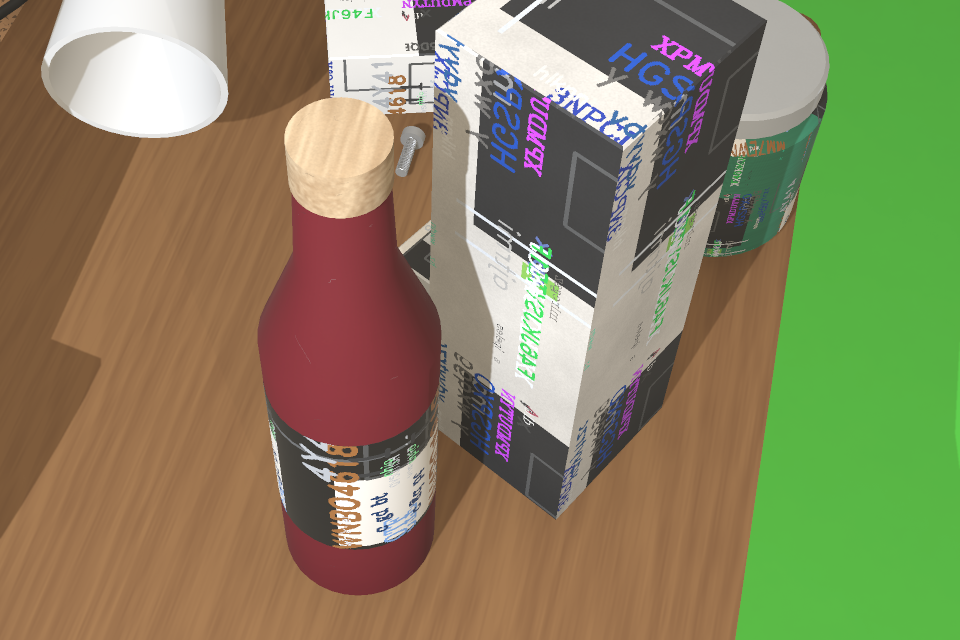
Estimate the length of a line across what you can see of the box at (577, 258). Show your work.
Actual size ≈ 10.0 cm
Opposite edges: (430, 255), (701, 261)
Size in the image = √((701 - 430)² + (261 - 255)²) = 271 px
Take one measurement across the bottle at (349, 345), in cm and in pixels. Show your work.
Actual size ≈ 5.8 cm
Opposite edges: (260, 358), (440, 333)
Size in the image = √((440 - 260)² + (358 - 333)²) = 182 px
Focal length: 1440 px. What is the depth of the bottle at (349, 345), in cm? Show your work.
Distance = focal length · actual size / size in the image = 1440 · 5.8 / 182 = 45.9 cm
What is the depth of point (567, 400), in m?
0.519
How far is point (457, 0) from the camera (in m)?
0.707
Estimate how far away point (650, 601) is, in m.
0.570
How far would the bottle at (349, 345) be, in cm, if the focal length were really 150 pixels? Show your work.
Distance = focal length · actual size / size in the image = 150 · 5.8 / 182 = 4.8 cm
